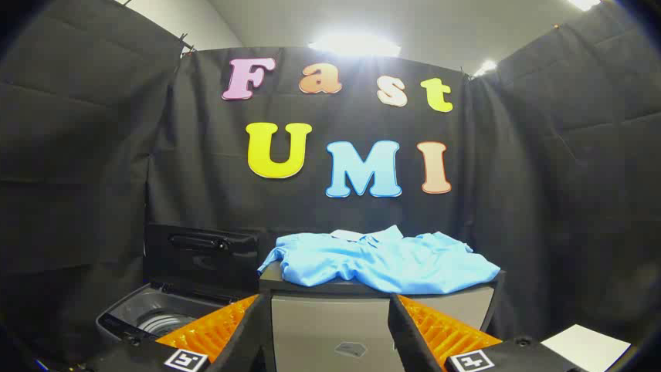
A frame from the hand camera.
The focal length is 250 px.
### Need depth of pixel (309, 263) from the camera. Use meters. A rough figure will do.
Roughly 0.33 meters from the viewpoint.

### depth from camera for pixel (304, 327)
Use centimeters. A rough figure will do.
Looks like 28 centimeters.

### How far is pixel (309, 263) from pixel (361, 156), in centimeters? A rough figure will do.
Around 92 centimeters.

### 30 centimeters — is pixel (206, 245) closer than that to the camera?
no

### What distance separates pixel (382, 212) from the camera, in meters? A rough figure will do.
It's roughly 1.14 meters from the lens.

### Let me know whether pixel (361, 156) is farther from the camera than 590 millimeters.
yes

